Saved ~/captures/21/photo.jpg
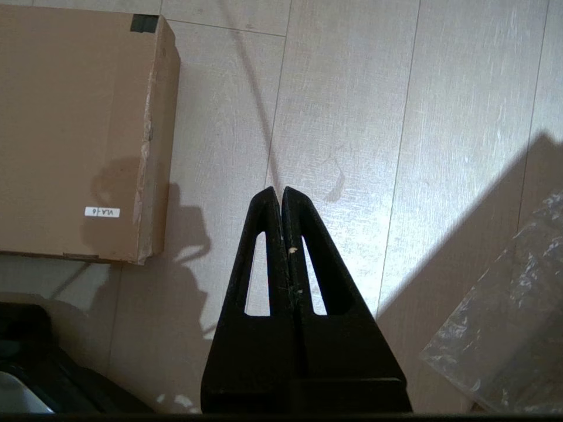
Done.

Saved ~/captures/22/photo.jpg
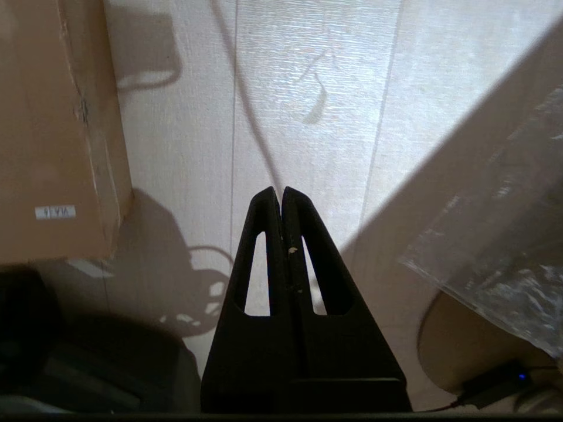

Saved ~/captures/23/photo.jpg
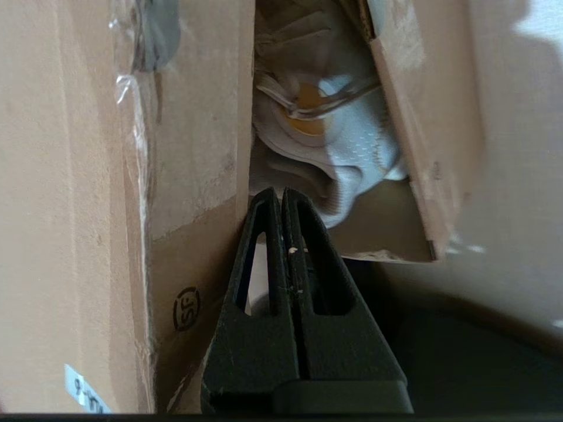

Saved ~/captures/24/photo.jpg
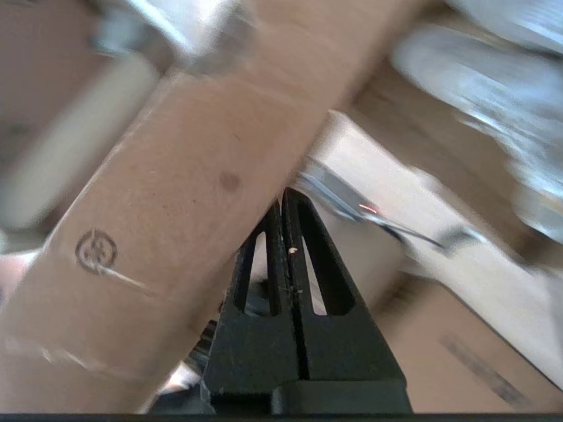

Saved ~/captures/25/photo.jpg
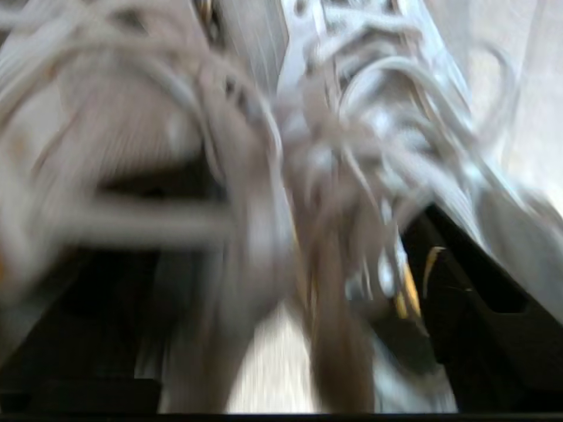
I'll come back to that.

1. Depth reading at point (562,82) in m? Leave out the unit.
0.222
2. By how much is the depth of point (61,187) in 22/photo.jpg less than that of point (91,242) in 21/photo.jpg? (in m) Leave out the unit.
0.059
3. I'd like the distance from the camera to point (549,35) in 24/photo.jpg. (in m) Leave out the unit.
0.256
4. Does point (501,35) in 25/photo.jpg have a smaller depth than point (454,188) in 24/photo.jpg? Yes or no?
yes
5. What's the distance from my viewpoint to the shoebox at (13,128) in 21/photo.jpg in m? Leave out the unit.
0.427
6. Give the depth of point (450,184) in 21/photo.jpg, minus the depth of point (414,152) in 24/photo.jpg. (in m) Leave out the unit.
0.199
